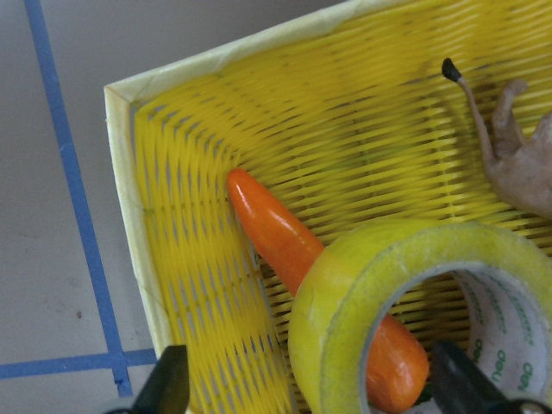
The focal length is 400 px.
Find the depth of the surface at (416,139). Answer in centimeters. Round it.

20 centimeters

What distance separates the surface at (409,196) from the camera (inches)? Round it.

8 inches

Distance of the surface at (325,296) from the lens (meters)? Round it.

0.15 meters

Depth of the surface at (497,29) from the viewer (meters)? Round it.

0.17 meters

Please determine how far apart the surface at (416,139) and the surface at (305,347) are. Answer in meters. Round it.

0.12 meters

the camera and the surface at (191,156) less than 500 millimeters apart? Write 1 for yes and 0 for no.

1

